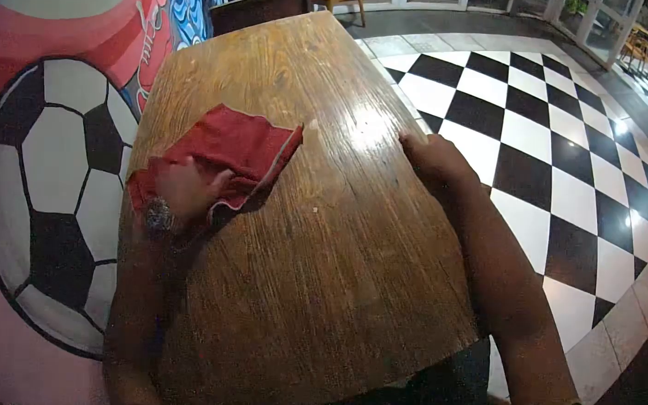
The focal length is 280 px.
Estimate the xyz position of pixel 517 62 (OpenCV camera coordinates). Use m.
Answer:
(1.649, -1.258, 1.834)

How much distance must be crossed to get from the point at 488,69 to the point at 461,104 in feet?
2.046

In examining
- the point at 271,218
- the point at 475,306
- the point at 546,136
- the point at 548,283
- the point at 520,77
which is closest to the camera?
the point at 475,306

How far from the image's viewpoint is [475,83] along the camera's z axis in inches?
67.60

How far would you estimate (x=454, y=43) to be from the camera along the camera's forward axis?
1971mm

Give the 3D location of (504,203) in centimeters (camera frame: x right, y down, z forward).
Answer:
(87.6, 0.9, 118.2)

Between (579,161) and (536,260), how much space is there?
995 mm

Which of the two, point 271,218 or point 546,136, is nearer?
point 271,218

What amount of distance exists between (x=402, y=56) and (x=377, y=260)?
201.7 centimetres

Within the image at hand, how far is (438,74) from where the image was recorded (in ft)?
5.838

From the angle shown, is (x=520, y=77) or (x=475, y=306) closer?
(x=475, y=306)

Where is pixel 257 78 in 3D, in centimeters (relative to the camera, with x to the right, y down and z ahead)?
(-17.6, -30.7, 65.1)

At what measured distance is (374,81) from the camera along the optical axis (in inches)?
23.84

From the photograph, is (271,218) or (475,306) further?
(271,218)

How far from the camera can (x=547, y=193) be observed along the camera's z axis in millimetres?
1220

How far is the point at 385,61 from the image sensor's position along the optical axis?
1.910 meters

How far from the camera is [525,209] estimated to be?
45.44 inches

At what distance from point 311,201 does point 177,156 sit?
0.293 metres

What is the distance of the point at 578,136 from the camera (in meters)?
1.336

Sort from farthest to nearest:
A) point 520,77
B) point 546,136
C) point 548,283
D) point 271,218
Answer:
point 520,77
point 546,136
point 548,283
point 271,218

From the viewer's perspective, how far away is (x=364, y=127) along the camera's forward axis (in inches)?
20.69

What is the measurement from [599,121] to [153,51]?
2.845 m

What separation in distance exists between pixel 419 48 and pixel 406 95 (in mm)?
706
